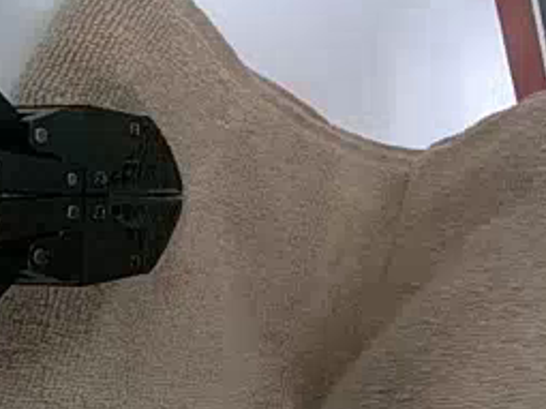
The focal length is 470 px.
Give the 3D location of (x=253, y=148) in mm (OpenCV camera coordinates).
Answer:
(-9, -29, 242)

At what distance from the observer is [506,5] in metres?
2.258

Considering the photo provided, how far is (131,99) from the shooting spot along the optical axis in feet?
0.697

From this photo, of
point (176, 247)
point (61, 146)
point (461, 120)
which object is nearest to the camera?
point (61, 146)

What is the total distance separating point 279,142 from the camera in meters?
0.245

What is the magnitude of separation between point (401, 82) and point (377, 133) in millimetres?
50

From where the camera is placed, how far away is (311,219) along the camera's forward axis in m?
0.242

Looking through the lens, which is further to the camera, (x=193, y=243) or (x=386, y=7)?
(x=386, y=7)

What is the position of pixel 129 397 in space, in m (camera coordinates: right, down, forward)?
(-0.063, 0.086, 0.217)

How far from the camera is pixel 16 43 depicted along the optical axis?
0.630 feet

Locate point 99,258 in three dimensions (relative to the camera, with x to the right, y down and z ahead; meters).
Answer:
(-0.057, 0.018, 0.164)

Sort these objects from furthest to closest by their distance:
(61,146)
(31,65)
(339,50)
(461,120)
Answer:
(461,120) → (339,50) → (31,65) → (61,146)

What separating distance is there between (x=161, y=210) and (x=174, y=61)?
0.252 feet

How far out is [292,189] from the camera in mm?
244

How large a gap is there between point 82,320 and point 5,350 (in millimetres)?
29

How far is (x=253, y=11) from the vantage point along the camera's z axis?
0.852ft

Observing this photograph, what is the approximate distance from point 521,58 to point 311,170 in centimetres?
263.8

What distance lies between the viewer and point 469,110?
0.403 metres

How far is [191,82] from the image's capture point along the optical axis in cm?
22.7

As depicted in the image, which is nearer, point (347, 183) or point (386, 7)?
point (347, 183)

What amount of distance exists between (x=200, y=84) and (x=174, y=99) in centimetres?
1.6

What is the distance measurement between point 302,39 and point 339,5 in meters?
0.044

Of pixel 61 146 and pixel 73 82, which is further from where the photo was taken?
pixel 73 82
